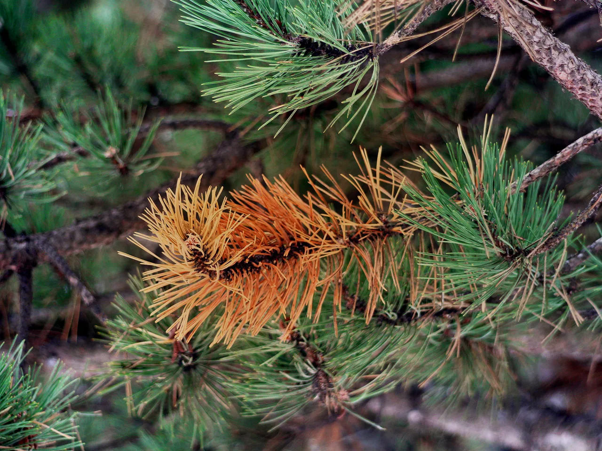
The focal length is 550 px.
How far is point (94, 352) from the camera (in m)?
0.643
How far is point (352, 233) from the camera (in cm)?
44.1
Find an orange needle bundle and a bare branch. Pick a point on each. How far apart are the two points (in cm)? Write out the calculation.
Orange needle bundle: at (269, 249), depth ≈ 41.6 cm
Bare branch: at (25, 289), depth ≈ 55.0 cm
Difference across the image ≈ 25.6 cm
Depth difference = 55.0 - 41.6 = 13.4 cm
Straight-line distance = √(difference across the image² + depth difference²) = √(25.6² + 13.4²) = 28.9 cm
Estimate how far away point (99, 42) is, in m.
0.668
